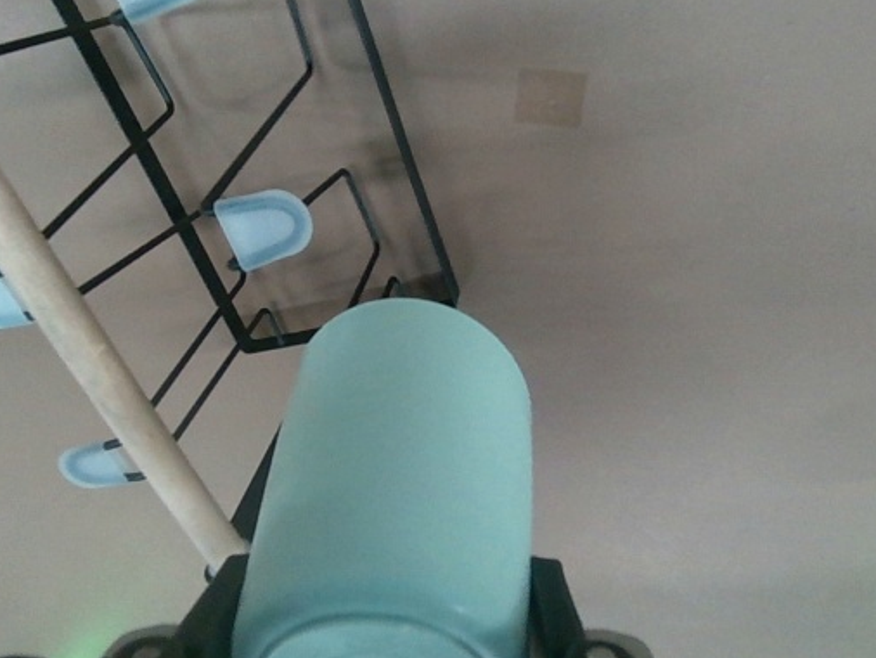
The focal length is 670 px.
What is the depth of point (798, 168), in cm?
30.3
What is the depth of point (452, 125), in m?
0.312
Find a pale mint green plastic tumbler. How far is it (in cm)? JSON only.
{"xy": [381, 624], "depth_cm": 10.9}
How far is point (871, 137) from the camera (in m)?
0.292
